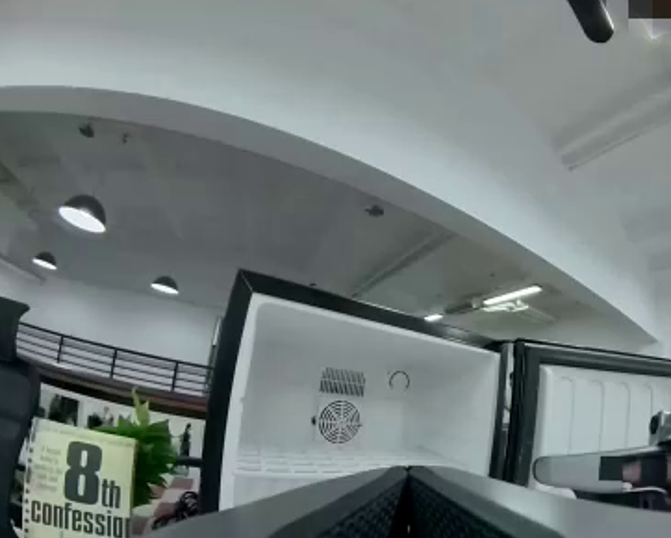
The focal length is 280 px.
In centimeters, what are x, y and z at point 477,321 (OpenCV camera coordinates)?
(261.5, 92.7, 469.5)

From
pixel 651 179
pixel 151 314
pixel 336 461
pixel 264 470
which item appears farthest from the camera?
pixel 151 314

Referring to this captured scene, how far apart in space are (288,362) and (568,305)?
4755 mm

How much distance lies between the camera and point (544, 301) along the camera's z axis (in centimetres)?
373.1

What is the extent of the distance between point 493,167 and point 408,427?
1865 millimetres

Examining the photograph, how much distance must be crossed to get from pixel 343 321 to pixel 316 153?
47.90 inches

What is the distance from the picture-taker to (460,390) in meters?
0.419

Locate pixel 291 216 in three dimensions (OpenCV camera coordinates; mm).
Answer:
(-517, -626, 3461)

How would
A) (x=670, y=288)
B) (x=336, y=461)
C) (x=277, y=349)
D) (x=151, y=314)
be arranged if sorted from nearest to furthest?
1. (x=336, y=461)
2. (x=277, y=349)
3. (x=670, y=288)
4. (x=151, y=314)

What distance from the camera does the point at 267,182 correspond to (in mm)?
3021

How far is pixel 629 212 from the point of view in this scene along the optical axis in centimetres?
221.8

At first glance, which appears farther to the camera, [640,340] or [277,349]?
[640,340]

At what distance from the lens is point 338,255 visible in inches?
159.95

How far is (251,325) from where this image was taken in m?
0.297

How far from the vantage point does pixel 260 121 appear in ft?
4.208

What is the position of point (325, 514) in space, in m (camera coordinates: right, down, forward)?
(-0.007, 0.067, 0.060)

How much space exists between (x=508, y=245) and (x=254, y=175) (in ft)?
8.122

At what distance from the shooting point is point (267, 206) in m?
3.372

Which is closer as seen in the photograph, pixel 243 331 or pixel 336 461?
pixel 243 331

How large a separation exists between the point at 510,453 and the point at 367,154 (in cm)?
138.2

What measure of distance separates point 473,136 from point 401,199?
2.728ft

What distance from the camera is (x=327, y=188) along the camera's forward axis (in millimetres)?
2947
